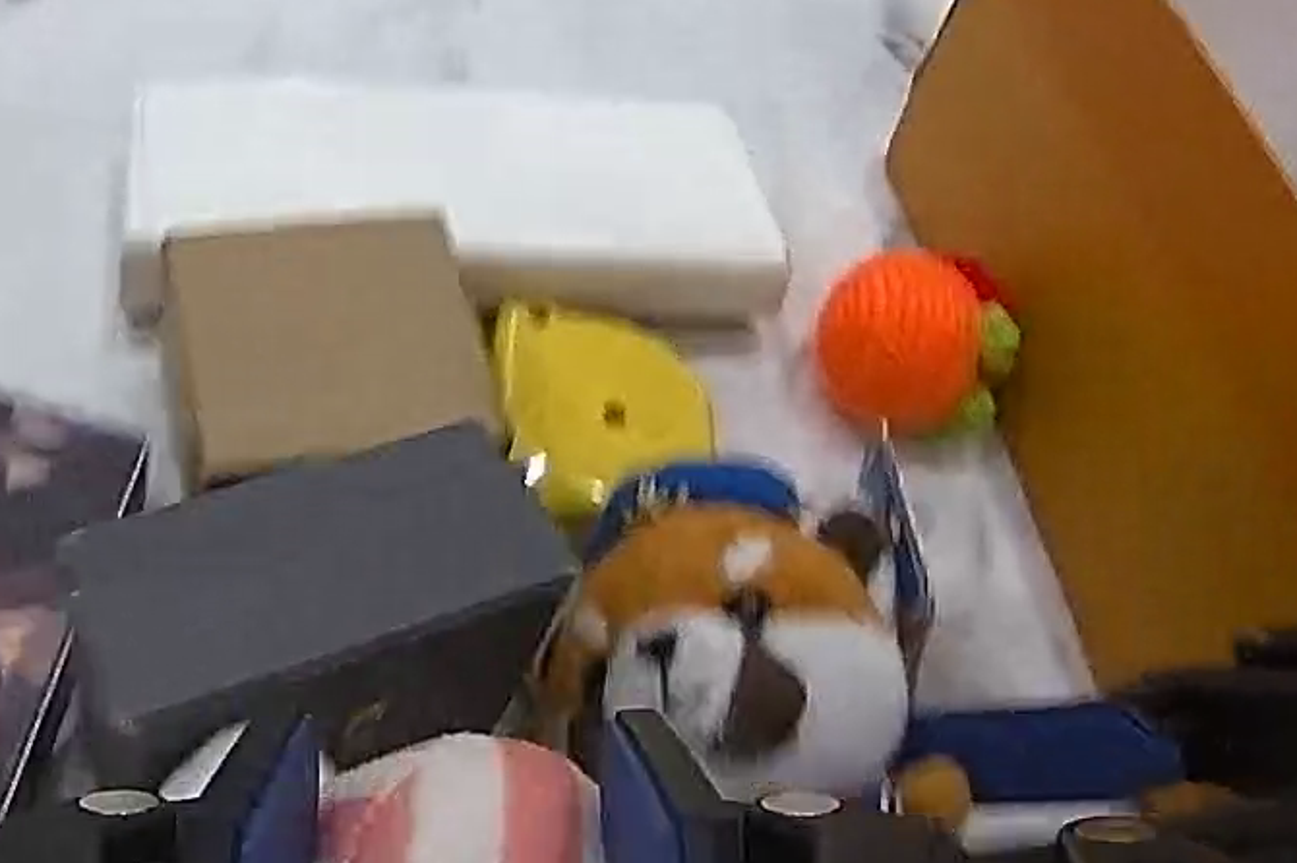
How wide is the orange knitted ball where the fingers would close on it (cm)?
=> I'd estimate 3.8 cm.
depth from camera for the orange knitted ball
Answer in cm.
=> Roughly 31.6 cm.
